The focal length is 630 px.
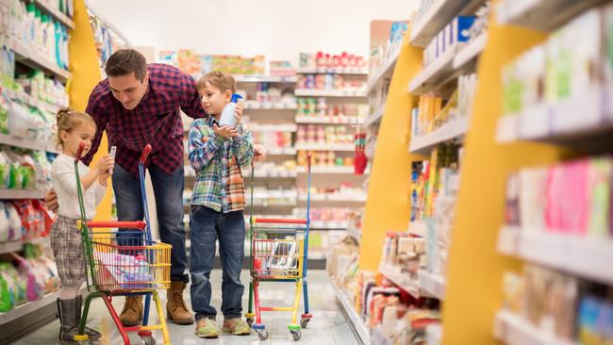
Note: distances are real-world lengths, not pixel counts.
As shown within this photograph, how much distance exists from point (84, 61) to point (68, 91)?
25cm

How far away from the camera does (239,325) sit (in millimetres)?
3490

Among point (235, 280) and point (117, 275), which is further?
point (235, 280)

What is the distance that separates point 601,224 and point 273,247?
2611 millimetres

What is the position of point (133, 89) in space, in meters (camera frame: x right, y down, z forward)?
(-0.90, -0.44, 3.29)

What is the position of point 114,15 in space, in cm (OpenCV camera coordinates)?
(-259, -212, 849)

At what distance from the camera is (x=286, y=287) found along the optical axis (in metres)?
5.87

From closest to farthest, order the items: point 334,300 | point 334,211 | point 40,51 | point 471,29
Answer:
point 471,29 → point 40,51 → point 334,300 → point 334,211

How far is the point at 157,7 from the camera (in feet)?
27.9

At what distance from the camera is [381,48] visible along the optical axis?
4727 millimetres

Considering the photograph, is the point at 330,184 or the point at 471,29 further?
the point at 330,184

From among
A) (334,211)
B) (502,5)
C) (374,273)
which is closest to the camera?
(502,5)

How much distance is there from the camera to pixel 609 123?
3.41 ft

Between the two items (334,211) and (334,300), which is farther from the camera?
(334,211)

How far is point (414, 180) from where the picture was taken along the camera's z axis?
3131 mm

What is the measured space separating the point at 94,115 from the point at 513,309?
2.73 m

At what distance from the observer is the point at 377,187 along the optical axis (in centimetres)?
330

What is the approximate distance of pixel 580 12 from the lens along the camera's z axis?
147 cm

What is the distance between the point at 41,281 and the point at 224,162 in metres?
1.37

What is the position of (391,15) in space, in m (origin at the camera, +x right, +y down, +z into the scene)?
(1.16, -2.13, 8.56)

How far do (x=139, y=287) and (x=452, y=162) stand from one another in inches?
57.8

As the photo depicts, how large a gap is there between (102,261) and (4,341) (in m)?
1.01

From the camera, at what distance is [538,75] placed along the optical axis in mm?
1305
